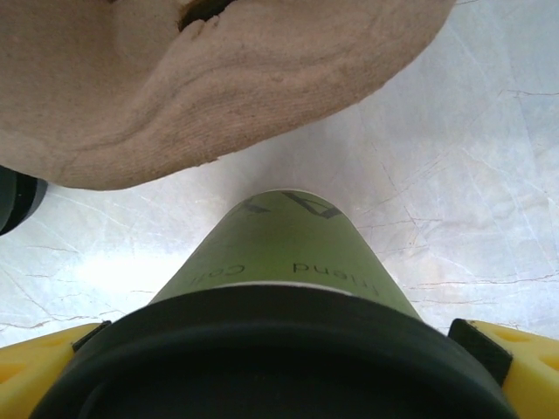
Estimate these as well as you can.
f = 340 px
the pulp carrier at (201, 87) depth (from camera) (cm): 5
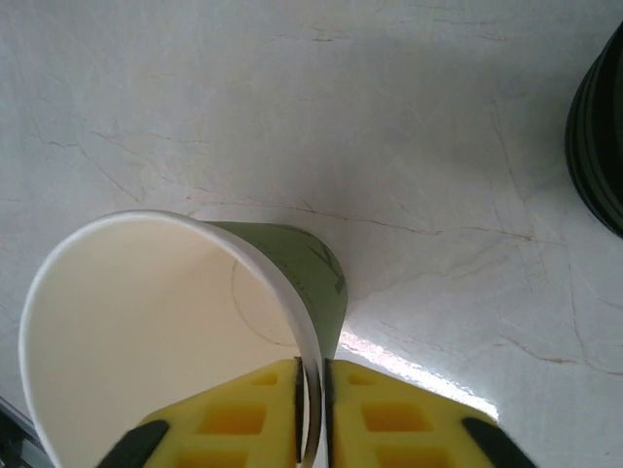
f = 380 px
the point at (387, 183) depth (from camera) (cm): 18
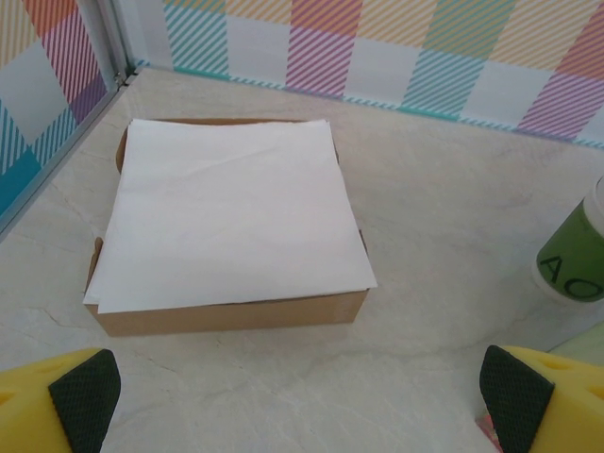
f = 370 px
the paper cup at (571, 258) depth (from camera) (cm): 32
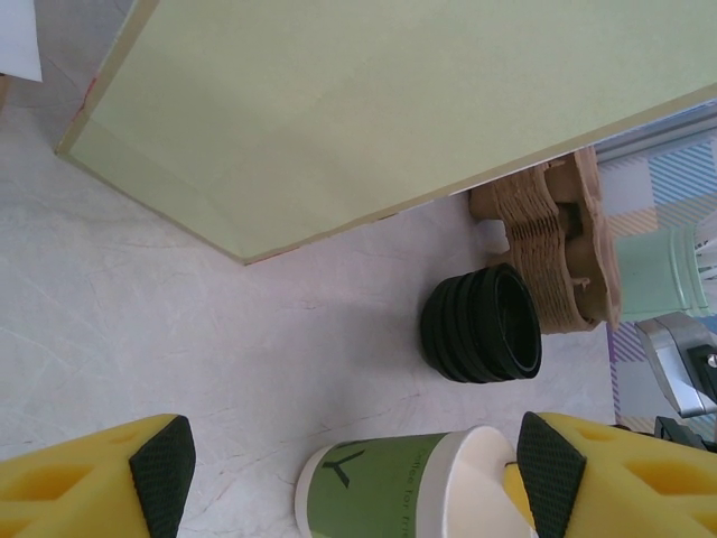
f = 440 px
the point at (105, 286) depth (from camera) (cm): 21
